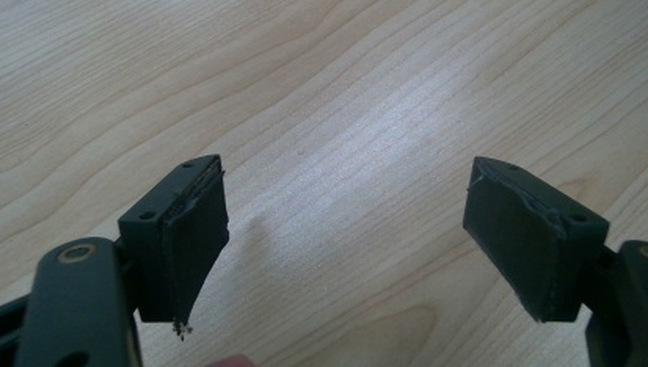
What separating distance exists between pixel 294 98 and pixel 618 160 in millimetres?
135

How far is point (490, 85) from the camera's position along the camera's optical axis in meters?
0.147

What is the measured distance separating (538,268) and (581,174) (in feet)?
0.271

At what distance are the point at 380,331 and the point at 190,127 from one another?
10.7 cm

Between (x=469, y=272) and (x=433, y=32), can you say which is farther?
(x=433, y=32)

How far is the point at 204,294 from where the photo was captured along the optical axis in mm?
121

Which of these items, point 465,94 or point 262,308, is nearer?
point 262,308

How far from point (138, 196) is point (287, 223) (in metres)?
0.059

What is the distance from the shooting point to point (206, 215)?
3.51 inches

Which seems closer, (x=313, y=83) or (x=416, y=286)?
(x=416, y=286)

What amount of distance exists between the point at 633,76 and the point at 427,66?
0.091 meters

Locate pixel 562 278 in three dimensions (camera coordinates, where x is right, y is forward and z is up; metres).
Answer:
(0.051, 0.073, -0.020)

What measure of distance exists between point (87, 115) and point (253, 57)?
0.242ft

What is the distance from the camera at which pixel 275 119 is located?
14.1cm

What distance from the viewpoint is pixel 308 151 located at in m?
0.137

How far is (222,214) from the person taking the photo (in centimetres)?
10.1

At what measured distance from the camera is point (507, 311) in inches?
4.69

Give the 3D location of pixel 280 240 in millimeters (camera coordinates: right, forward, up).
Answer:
(-16, 127, -21)

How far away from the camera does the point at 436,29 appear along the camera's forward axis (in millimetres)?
156

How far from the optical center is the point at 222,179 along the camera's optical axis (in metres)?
0.099

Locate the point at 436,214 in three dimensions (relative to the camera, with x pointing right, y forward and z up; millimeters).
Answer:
(43, 130, -12)
